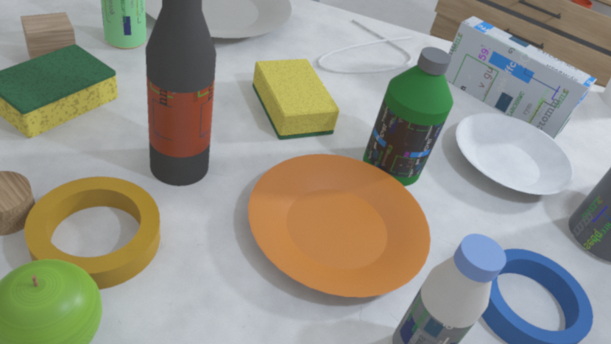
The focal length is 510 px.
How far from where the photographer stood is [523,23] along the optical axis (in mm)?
1918

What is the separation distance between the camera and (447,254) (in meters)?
0.518

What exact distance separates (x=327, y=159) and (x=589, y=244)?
291mm

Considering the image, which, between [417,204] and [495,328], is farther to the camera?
[417,204]

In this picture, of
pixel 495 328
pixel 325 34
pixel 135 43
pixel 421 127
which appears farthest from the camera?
pixel 325 34

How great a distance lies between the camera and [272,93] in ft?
1.964

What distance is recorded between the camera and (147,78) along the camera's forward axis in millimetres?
448

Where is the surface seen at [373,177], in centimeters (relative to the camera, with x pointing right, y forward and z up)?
(7.4, 55.8, -0.6)

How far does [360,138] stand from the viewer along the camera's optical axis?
0.627 meters

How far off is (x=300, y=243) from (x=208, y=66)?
18.3 centimetres

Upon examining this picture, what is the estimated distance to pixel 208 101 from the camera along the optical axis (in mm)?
467

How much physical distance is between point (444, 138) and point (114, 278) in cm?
43.3

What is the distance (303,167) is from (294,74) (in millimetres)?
142

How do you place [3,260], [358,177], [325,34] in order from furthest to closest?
[325,34]
[358,177]
[3,260]

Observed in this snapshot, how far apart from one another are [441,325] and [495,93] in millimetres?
454

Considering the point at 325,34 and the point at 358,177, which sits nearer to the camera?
the point at 358,177

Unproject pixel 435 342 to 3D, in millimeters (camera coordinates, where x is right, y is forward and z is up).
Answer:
(94, 373, -123)

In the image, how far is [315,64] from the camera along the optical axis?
731 mm

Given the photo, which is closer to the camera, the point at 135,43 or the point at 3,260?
the point at 3,260

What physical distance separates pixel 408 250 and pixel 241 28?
0.435m

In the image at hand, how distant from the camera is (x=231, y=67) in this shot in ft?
2.257

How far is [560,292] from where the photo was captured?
49.5cm

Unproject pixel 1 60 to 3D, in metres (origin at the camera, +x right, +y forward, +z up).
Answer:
(-0.362, 0.611, 0.133)
